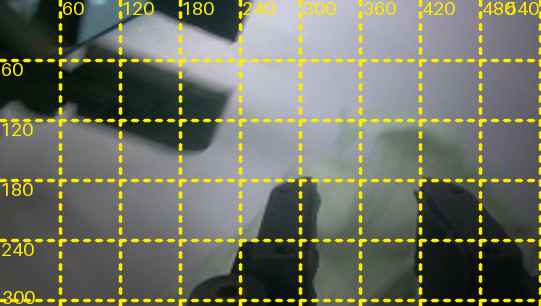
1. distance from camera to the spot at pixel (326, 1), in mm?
Approximately 299 mm
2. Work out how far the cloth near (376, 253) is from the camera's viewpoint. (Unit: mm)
Approximately 167 mm
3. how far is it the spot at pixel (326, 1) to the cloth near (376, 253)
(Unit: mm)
Approximately 187 mm
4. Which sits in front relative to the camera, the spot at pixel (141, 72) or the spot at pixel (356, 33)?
The spot at pixel (141, 72)
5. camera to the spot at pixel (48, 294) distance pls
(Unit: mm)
Approximately 204 mm
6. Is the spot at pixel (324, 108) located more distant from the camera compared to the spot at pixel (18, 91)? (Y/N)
Y
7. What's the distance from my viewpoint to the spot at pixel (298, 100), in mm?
Approximately 246 mm
